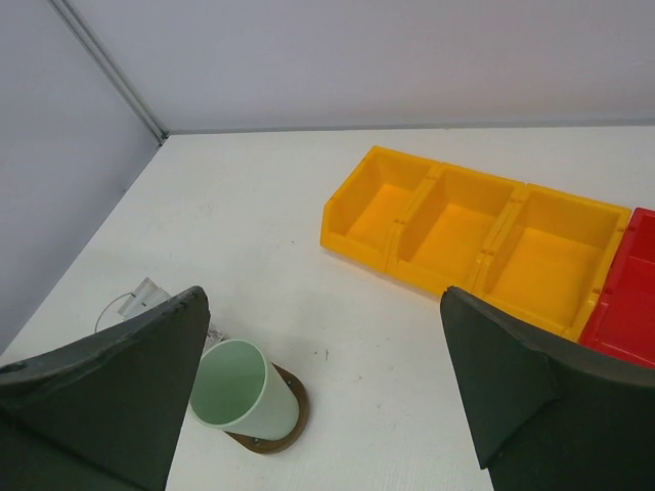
Along the viewing direction, how far away is pixel [26, 138]? Round it.

31 in.

Is pixel [158, 175] or pixel [290, 300] the nearer one?

Pixel [290, 300].

Tell me which of pixel [159, 41] and pixel [498, 428] is more distant from the lens.

Pixel [159, 41].

which one is more distant pixel [382, 470] or pixel [75, 227]

Pixel [75, 227].

Taking depth into account, what's the distance between pixel [158, 175] and pixel [159, 41]? Round it.

11 in.

What's the length of the vector from pixel [498, 428] to pixel [290, 300]? Round it.

20 in.

